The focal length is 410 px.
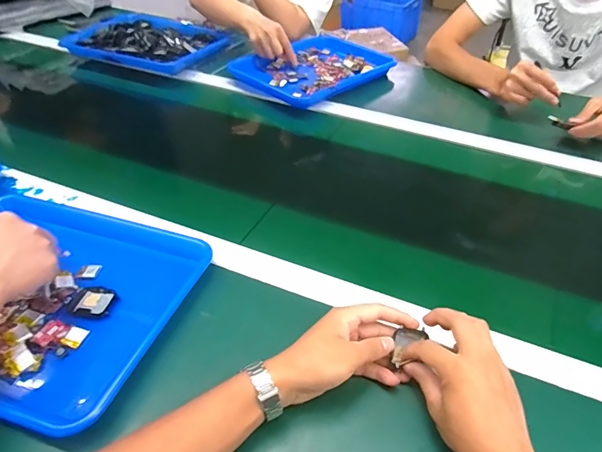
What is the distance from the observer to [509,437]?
0.29 m

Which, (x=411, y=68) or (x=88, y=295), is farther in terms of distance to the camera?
(x=411, y=68)

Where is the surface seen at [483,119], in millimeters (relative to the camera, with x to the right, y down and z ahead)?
(401, -229, 853)

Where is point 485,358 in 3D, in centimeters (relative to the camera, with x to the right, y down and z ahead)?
(16.1, 11.5, 33.1)

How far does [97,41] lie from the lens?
1002mm

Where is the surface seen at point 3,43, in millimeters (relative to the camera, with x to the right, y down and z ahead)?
(-735, -456, 1158)

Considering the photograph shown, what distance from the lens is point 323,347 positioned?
36.4 centimetres

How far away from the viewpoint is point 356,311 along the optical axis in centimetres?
39.2

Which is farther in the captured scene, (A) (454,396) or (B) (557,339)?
(B) (557,339)

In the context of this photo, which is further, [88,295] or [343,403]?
[88,295]

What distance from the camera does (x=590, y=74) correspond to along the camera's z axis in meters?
0.88

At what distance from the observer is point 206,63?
993mm

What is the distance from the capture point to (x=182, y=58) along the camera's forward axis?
35.95 inches

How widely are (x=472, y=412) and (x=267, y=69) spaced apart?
33.51 inches

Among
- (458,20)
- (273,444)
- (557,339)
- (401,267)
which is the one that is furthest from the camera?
(458,20)

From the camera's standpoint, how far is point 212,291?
0.50 meters

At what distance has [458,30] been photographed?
3.024ft

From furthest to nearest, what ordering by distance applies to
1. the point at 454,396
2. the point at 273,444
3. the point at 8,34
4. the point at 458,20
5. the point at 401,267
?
the point at 8,34, the point at 458,20, the point at 401,267, the point at 273,444, the point at 454,396

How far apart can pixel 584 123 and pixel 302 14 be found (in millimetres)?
700

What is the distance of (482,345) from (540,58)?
860 millimetres

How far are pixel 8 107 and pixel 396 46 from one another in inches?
66.37

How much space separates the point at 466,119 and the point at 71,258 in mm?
775

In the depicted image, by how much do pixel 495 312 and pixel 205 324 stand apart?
0.36 metres
